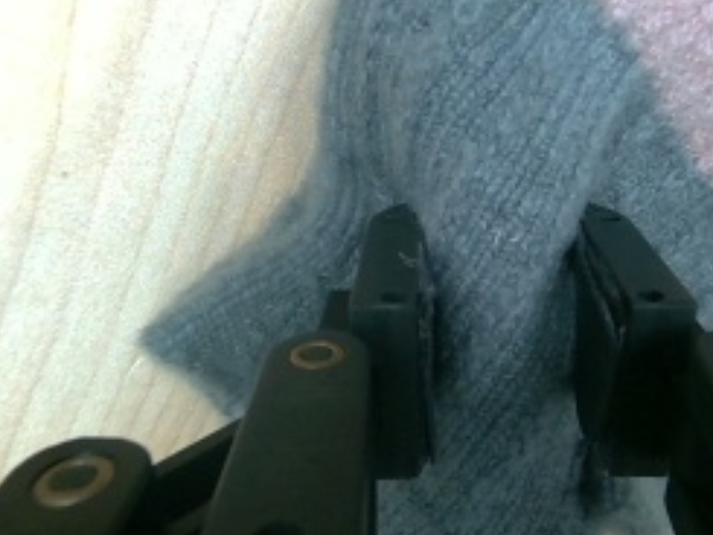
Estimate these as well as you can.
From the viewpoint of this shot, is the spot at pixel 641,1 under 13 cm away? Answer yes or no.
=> yes
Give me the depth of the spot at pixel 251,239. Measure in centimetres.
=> 11.7 cm
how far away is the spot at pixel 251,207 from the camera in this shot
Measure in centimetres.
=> 12.3 cm
